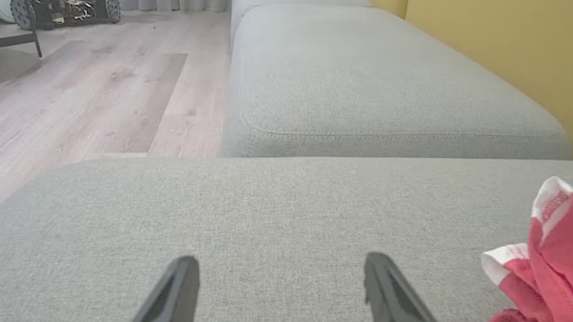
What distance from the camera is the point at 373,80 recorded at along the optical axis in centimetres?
76.2

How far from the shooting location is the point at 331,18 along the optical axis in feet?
4.094

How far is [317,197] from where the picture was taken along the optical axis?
39.0 centimetres

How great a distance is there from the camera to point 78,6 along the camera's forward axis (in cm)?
296.2

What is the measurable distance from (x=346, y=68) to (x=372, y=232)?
52.9 cm

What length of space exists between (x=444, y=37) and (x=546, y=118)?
2.081 ft

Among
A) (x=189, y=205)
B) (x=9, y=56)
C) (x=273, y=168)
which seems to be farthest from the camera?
(x=9, y=56)

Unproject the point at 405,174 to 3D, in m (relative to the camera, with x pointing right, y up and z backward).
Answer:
(0.124, -0.014, -0.445)

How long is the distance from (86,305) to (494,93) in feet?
2.397

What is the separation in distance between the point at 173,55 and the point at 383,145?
194.9 centimetres

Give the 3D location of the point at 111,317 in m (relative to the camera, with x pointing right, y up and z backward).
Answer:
(-0.112, -0.099, -0.257)

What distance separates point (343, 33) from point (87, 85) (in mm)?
1260

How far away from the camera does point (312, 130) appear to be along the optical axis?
2.109 ft

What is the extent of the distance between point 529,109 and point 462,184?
0.401 m

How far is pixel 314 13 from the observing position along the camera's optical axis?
1.316 m

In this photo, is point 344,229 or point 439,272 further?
point 344,229

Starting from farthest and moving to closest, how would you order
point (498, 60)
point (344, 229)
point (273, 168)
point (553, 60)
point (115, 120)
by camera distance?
1. point (115, 120)
2. point (498, 60)
3. point (553, 60)
4. point (273, 168)
5. point (344, 229)

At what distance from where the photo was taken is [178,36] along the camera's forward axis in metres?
2.762

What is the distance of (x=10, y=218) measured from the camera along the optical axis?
37.4 cm

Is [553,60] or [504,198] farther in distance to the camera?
[553,60]

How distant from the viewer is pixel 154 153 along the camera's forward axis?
130.7 cm

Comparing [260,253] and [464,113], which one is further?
[464,113]

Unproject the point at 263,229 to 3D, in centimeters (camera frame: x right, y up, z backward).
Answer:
(-1.9, -5.6, -34.0)
